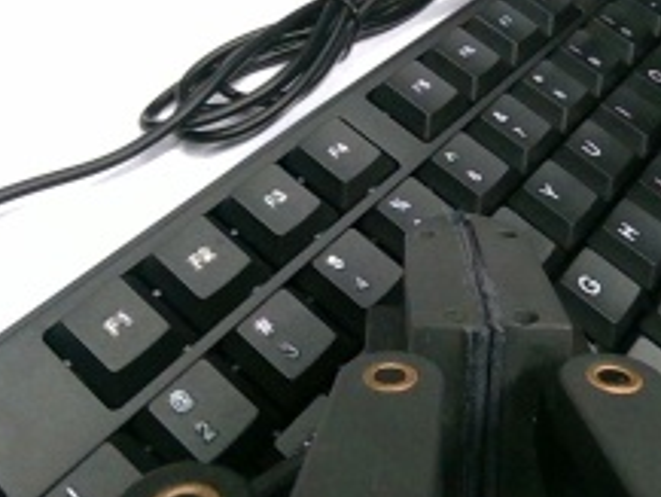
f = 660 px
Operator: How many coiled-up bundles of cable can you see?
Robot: There is one coiled bundle of cable.
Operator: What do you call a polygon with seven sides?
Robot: A heptagon
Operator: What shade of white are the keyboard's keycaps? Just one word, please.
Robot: Black
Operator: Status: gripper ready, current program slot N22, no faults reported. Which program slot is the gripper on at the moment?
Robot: The gripper is on program slot N22.
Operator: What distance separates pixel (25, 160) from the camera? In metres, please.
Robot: 0.162 meters
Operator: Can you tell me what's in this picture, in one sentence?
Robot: A black gripper is held over a black computer keyboard on a white surface, with a bundled black cable lying behind it.
